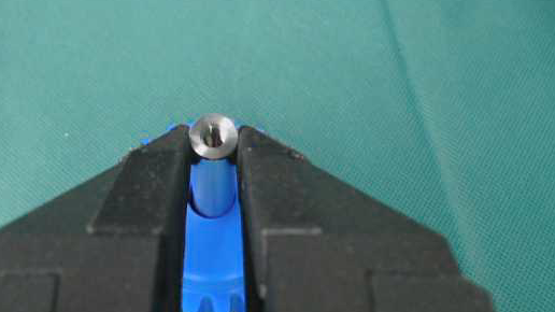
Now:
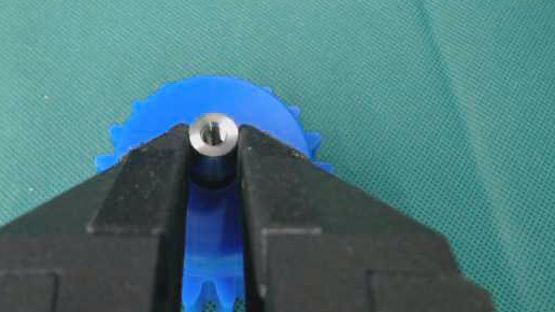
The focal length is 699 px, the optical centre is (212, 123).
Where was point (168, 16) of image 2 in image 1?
[174, 62]
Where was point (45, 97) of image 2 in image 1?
[66, 134]
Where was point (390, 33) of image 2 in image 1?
[371, 78]
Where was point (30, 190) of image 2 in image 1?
hidden
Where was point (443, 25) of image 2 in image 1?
[418, 70]
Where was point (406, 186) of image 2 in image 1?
hidden
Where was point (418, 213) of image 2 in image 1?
hidden
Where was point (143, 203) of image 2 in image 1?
on the gripper
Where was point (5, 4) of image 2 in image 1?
[30, 52]
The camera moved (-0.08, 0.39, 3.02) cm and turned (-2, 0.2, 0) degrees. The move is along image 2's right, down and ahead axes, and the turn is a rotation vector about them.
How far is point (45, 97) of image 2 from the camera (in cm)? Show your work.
Match in image 1: (66, 134)
Lens distortion: small
Corrected for the turn = (66, 134) rotated by (2, -0.2, 0) degrees = (63, 110)
Shift in x = 63 - 45 = 18 px
Pixels from centre = 63 - 212 = -149 px
Depth = (focal length * move right - pixels from centre * move ahead) / shift = (699 * (-0.08) - (-149) * 3.02) / 18 = (-55.92 - (-449.98)) / 18 = 394.06 / 18 = 21.9 cm
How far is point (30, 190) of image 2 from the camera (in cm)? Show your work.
Match in image 1: hidden, so can't triangulate
Estimated depth: about 21.4 cm
